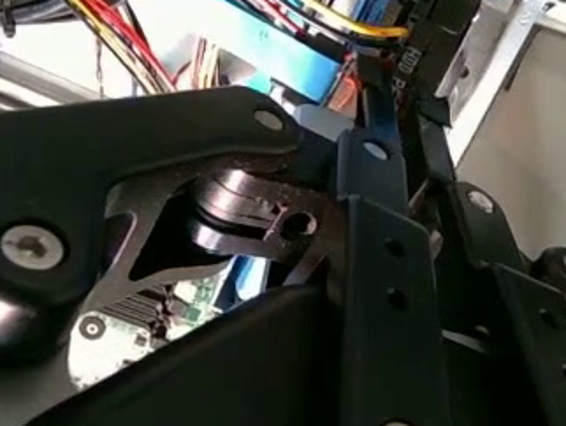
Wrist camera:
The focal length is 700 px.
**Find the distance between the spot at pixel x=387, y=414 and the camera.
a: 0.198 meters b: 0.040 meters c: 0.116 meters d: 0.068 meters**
d

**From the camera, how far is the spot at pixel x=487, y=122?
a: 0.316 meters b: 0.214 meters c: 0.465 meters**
a

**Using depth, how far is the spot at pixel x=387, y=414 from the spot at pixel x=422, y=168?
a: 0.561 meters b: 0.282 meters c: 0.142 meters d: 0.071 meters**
d

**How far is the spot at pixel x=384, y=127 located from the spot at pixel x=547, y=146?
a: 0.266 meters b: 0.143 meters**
b

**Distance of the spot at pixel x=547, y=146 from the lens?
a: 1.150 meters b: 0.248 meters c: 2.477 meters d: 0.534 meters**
b

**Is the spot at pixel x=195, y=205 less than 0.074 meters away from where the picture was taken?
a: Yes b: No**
b

